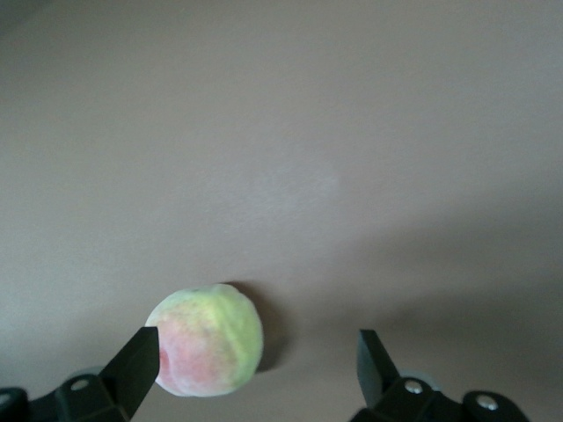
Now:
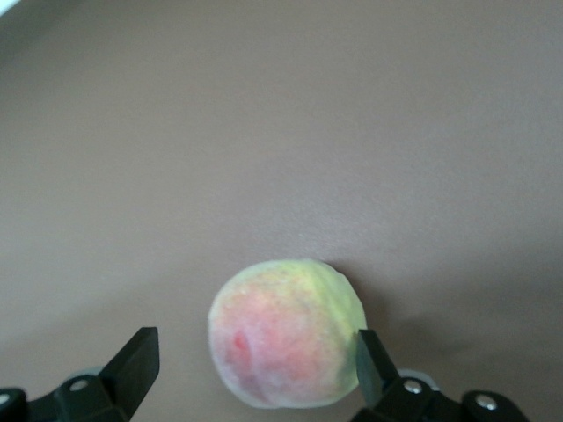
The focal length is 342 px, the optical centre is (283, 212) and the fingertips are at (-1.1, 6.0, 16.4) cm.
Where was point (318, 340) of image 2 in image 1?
[214, 356]
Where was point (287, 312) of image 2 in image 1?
[193, 336]
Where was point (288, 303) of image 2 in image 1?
[194, 330]
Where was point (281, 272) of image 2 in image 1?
[193, 304]
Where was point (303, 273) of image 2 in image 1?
[207, 306]
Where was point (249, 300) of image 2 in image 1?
[168, 326]
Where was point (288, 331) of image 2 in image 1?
[193, 350]
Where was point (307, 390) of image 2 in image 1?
[207, 388]
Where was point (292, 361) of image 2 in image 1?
[195, 370]
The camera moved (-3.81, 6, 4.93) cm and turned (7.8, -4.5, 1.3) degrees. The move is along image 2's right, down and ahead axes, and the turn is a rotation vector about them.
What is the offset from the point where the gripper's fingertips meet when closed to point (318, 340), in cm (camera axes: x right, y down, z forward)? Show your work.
In image 1: (214, 356)
Lens distortion: small
With the camera's turn undone = (214, 356) rotated by (-7.8, 4.5, -1.3) degrees = (242, 414)
Shift in x = 242 - 318 = -76 px
Pixels from centre = 242 - 283 = -41 px
Depth = (focal length · move right - pixels from centre · move ahead) / shift = (342 · (-3.81) - (-41) · 4.93) / (-76) = (-1303.02 - (-202.13)) / (-76) = -1100.89 / (-76) = 14.5 cm
Right of the camera = (x - centre x) · depth / focal length = (318 - 283) · 14.5 / 342 = 1.5 cm
Down from the camera = (y - centre y) · depth / focal length = (340 - 212) · 14.5 / 342 = 5.4 cm
Offset = (right, down, depth) - fingertips = (1.5, 5.4, 14.5) - (-1.1, 6.0, 16.4) = (2.6, -0.6, -1.9) cm
Between the fingers? maybe
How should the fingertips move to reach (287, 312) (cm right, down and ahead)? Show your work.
In image 1: (193, 336)
Lens distortion: small
With the camera's turn undone = (193, 336) rotated by (-7.8, 4.5, -1.3) degrees = (220, 391)
Shift in y = 391 - 312 = 79 px
Pixels from centre = 391 - 212 = 179 px
Depth = (focal length · move down - pixels from centre · move ahead) / shift = (342 · 6 - 179 · 4.93) / 79 = (2052 - 882.47) / 79 = 1169.53 / 79 = 14.8 cm
Right of the camera = (x - centre x) · depth / focal length = (287 - 283) · 14.8 / 342 = 0.2 cm
Down from the camera = (y - centre y) · depth / focal length = (312 - 212) · 14.8 / 342 = 4.3 cm
Offset = (right, down, depth) - fingertips = (0.2, 4.3, 14.8) - (-1.1, 6.0, 16.4) = (1.3, -1.7, -1.6) cm
Between the fingers? maybe
